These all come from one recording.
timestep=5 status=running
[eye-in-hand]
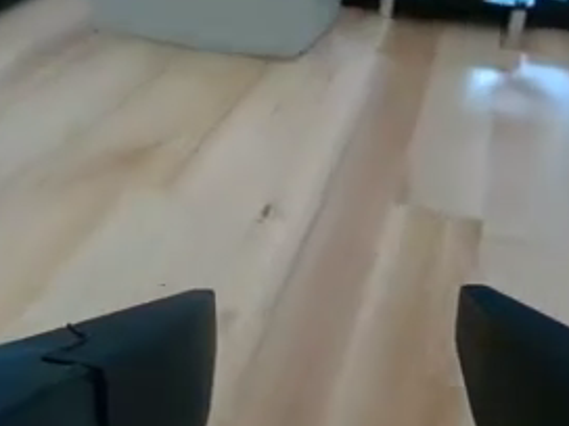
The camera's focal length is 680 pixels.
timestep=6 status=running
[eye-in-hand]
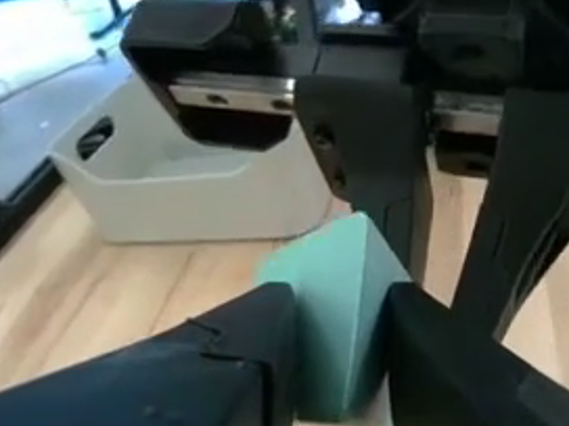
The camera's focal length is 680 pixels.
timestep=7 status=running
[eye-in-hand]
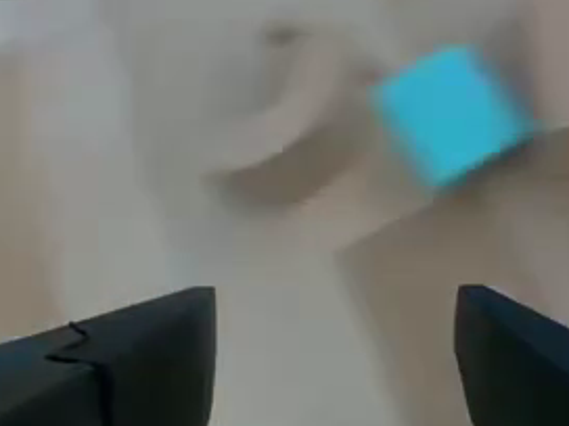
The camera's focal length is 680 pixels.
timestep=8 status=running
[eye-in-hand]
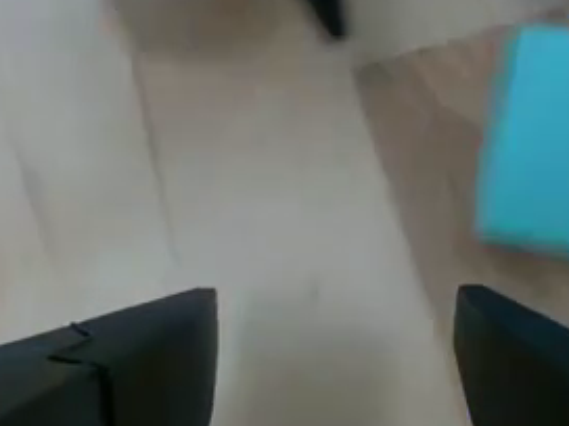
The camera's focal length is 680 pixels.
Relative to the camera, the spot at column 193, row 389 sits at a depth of 0.088 metres.
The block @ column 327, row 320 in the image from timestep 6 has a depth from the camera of 0.098 metres.
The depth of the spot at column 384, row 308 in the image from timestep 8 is 0.133 metres.
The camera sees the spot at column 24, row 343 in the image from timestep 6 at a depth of 0.430 metres.
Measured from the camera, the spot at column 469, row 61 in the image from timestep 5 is 0.502 metres away.
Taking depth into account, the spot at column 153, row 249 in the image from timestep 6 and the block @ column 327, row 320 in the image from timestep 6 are 0.405 metres apart.
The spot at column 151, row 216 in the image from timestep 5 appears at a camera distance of 0.330 metres.
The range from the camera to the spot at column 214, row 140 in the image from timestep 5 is 0.392 metres.
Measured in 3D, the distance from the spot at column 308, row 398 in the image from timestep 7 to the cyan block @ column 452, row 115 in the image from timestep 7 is 0.089 metres.
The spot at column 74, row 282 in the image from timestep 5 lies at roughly 0.289 metres from the camera.
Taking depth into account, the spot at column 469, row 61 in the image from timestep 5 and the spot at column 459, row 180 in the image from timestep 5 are 0.171 metres apart.
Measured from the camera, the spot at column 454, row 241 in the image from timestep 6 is 0.419 metres away.
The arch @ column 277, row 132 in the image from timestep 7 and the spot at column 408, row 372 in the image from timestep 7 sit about 0.075 metres from each other.
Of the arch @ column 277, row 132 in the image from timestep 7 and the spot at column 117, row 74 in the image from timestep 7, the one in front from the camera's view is the arch @ column 277, row 132 in the image from timestep 7.
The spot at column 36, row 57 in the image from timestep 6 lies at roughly 3.933 metres from the camera.
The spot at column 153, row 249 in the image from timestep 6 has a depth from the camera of 0.490 metres.
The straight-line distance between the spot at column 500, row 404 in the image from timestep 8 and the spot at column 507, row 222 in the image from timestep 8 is 0.037 metres.
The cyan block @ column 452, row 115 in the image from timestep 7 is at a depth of 0.187 metres.
